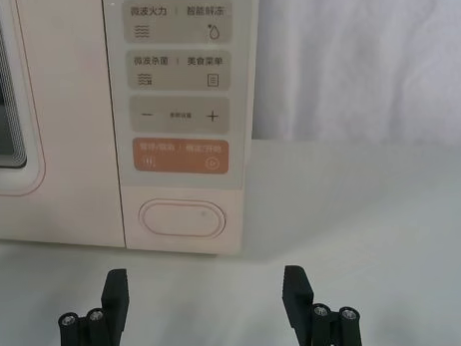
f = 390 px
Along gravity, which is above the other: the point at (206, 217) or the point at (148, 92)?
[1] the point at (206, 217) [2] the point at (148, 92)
[2]
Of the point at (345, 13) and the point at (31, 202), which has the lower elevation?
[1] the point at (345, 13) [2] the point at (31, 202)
[2]
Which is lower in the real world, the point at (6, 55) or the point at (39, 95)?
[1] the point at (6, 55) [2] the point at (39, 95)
[2]
